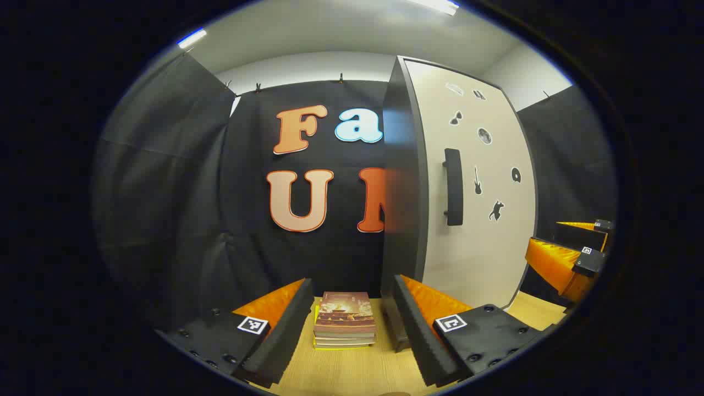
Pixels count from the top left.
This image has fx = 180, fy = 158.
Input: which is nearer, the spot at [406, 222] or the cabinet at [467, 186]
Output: Pretty sure it's the cabinet at [467, 186].
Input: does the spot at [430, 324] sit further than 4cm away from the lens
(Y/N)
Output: Y
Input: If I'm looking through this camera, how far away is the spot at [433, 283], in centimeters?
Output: 28.6cm.
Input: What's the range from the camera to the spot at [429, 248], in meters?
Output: It's about 0.290m away.
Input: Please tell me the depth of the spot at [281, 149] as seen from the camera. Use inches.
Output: It's 31.7in away.
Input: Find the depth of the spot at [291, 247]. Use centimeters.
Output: Somewhere near 76.7cm.
